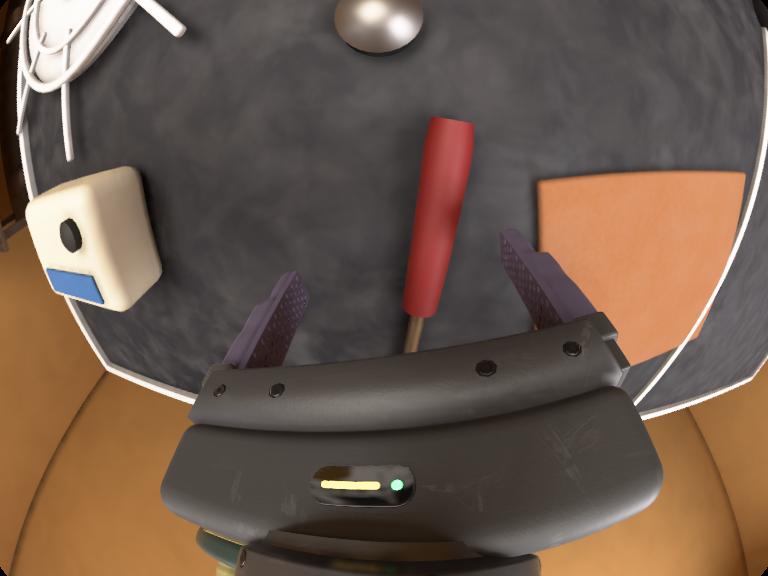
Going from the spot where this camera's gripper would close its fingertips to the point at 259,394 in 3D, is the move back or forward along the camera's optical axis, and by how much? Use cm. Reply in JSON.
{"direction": "back", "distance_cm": 8.7}

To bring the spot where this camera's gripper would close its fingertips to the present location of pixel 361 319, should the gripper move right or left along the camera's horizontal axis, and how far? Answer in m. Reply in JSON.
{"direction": "left", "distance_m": 0.026}

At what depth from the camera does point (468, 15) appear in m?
0.107

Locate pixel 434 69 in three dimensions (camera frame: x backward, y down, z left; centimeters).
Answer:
(-12.9, -12.6, -2.9)

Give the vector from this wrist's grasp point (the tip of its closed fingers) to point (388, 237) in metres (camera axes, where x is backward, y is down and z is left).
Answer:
(-0.040, -0.022, 0.005)

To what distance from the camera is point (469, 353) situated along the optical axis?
0.062 metres

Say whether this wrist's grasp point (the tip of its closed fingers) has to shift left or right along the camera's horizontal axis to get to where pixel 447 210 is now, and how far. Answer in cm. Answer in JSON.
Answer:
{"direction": "right", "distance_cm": 2.8}

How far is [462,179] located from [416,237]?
0.148ft

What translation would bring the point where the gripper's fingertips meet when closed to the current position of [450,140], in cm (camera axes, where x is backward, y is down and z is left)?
(2.2, -6.3, -2.6)

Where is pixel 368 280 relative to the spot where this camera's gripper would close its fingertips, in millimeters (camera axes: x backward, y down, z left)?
(-60, 6, 19)

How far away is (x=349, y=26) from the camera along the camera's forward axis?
10.4cm

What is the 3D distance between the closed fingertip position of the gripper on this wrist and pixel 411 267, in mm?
33

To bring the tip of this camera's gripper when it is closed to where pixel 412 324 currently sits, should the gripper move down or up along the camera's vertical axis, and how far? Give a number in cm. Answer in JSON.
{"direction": "down", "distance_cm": 4.0}

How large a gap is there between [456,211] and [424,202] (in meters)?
0.019

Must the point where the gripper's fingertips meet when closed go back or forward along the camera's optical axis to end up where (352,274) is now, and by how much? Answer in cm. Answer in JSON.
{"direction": "forward", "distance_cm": 5.8}

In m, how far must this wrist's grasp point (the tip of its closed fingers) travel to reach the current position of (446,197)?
0.046

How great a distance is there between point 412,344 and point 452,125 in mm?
162

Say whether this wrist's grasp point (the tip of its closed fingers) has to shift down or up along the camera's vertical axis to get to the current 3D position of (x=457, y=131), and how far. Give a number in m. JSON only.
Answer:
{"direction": "up", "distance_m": 0.068}

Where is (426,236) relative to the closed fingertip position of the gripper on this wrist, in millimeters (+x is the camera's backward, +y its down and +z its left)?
(-12, -18, -17)

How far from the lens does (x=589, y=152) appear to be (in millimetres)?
145
